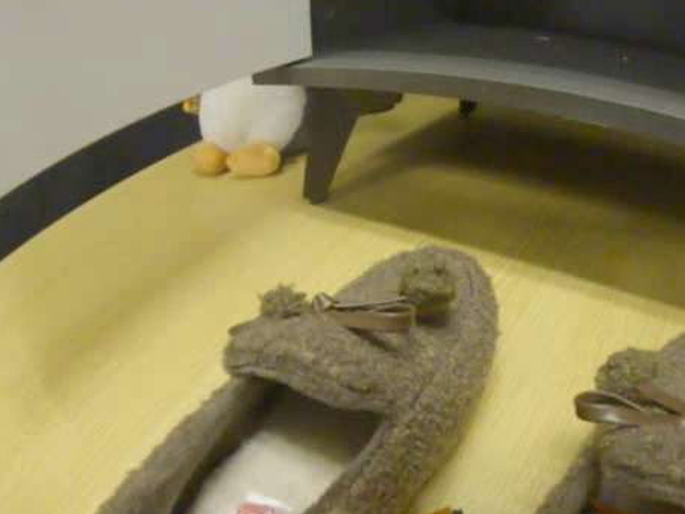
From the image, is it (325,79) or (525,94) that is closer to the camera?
(525,94)

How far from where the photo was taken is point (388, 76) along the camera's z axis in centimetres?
24.6

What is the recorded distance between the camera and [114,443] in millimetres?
213

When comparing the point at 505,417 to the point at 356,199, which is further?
the point at 356,199

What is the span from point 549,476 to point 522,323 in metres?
0.096

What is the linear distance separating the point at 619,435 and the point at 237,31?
0.285m

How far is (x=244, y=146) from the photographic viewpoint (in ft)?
1.459

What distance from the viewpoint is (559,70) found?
0.224m

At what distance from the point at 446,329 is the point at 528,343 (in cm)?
8.2

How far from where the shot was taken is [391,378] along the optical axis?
129 millimetres

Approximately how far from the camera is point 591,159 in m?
0.388

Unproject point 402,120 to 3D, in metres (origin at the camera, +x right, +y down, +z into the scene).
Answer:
(0.056, -0.170, 0.515)

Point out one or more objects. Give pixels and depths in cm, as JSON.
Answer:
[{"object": "wooden floor", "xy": [112, 328], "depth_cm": 29.3}]

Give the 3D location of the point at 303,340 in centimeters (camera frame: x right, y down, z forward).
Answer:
(-1.1, 2.4, 12.8)

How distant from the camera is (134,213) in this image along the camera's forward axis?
17.22 inches

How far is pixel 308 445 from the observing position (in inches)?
5.92

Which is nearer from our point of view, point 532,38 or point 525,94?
point 525,94

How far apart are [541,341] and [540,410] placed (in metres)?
0.046
